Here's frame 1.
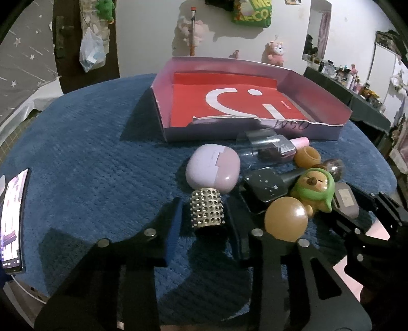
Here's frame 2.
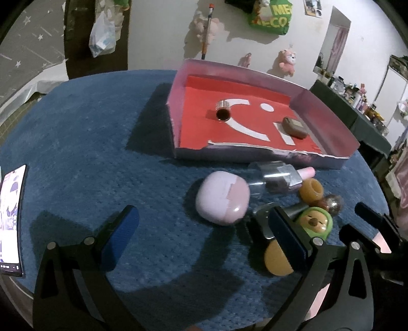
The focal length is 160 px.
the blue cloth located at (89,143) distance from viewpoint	172mm.
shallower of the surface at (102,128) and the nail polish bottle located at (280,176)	The nail polish bottle located at (280,176).
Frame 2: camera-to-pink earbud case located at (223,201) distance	125mm.
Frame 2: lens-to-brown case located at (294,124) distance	248mm.
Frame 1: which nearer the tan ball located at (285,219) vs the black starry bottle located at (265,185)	The tan ball.
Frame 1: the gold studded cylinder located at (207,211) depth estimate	106mm.
